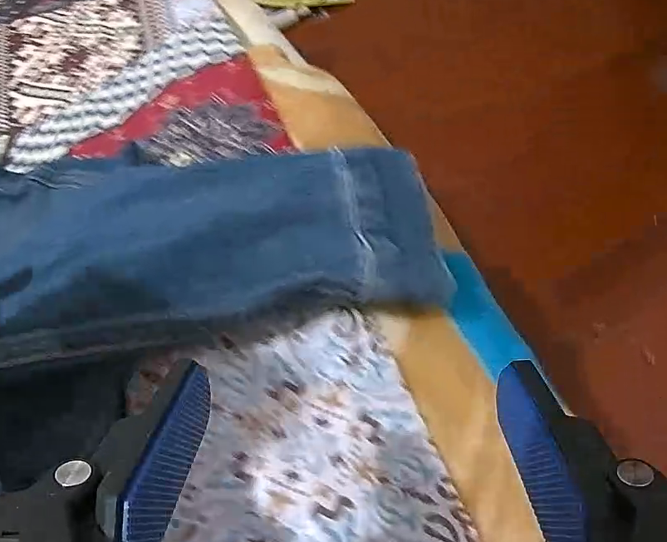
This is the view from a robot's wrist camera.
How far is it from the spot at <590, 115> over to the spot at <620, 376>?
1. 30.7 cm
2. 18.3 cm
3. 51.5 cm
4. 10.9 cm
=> 3. 51.5 cm
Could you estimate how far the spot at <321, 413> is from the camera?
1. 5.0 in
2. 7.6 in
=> 2. 7.6 in
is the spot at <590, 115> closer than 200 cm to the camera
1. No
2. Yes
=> 2. Yes
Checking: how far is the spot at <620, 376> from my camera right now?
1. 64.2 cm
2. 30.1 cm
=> 1. 64.2 cm
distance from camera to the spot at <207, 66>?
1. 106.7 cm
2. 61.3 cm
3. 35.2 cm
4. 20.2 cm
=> 3. 35.2 cm
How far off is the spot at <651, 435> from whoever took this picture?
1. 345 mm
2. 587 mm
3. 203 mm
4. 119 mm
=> 2. 587 mm
